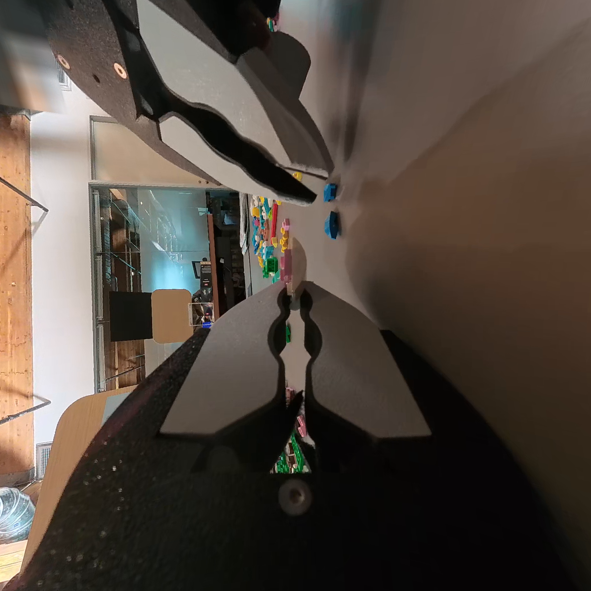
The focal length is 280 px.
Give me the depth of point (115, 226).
That's 153.6 inches.

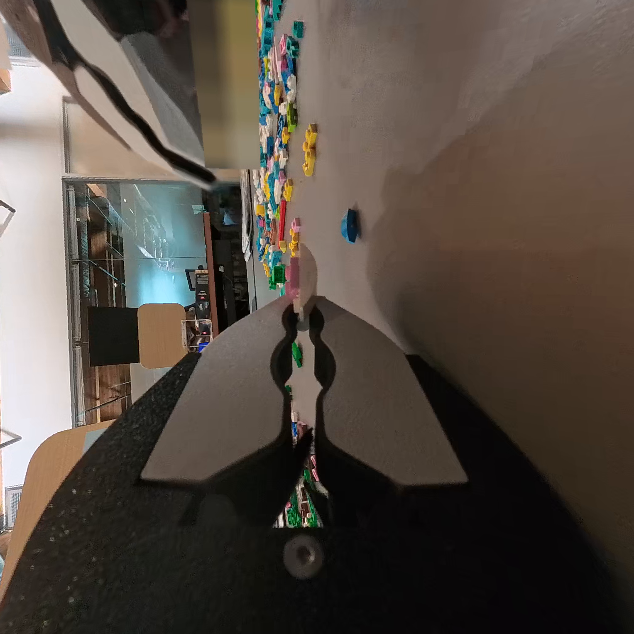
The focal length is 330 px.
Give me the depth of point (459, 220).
That's 3.4 inches.

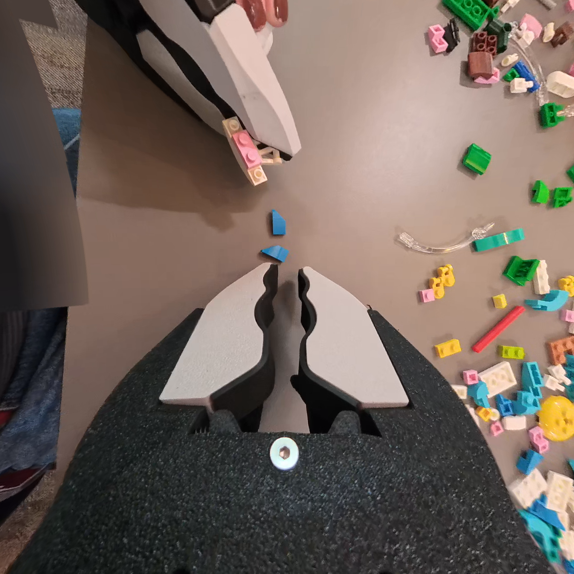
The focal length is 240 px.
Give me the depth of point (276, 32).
That's 6.0 inches.

